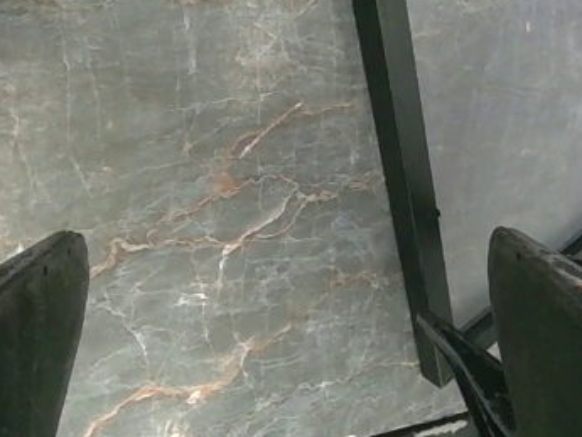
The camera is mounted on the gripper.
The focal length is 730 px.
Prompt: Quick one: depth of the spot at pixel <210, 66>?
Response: 0.257 meters

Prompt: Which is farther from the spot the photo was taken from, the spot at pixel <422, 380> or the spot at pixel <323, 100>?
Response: The spot at pixel <422, 380>

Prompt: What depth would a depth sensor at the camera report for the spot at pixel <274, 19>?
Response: 0.265 meters

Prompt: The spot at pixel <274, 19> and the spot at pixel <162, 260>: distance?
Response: 0.099 meters

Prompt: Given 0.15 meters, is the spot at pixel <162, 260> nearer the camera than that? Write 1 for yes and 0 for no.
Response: 0

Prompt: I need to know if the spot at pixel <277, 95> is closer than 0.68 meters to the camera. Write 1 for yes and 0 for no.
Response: 1

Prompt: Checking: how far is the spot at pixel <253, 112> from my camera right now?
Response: 0.274 meters

